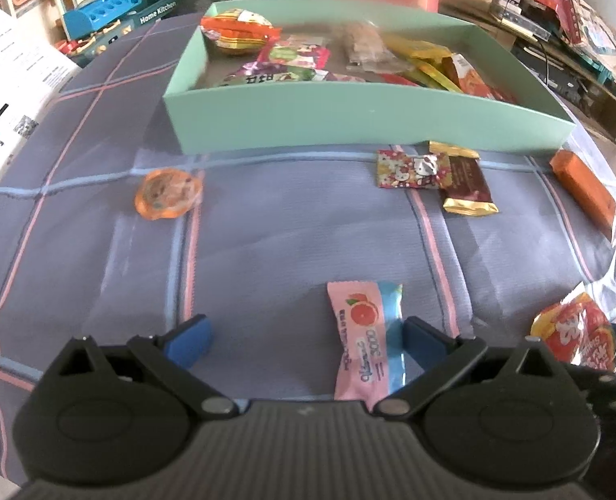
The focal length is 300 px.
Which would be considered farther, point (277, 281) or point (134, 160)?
point (134, 160)

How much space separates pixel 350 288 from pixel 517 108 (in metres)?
0.208

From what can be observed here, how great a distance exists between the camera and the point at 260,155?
8.30 inches

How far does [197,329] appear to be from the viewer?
12.2 cm

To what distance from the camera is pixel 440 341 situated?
10.1 cm

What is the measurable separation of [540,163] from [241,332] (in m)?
0.322

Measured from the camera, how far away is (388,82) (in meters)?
0.237

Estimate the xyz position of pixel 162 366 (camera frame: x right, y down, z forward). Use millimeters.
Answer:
(-41, 33, 72)

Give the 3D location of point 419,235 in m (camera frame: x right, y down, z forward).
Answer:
(0.072, -0.009, 0.187)

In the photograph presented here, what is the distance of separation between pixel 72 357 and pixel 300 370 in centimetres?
10.7

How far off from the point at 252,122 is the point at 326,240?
97 millimetres

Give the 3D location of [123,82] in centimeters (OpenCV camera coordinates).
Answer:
(-21.9, -19.9, 26.7)

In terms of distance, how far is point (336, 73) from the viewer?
0.261m

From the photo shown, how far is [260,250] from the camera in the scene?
17.6 centimetres

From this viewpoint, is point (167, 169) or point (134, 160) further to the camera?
point (134, 160)

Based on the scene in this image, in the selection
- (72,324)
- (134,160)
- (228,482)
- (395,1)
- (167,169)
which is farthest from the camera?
(395,1)

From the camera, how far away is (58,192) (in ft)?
0.620

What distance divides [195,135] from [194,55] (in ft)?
0.334

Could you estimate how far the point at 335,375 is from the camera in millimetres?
144

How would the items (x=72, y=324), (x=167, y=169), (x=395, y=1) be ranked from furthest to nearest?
(x=395, y=1), (x=167, y=169), (x=72, y=324)

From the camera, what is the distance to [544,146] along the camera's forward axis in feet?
0.745

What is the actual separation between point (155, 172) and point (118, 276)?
0.074 meters

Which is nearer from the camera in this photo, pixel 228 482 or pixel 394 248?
pixel 228 482
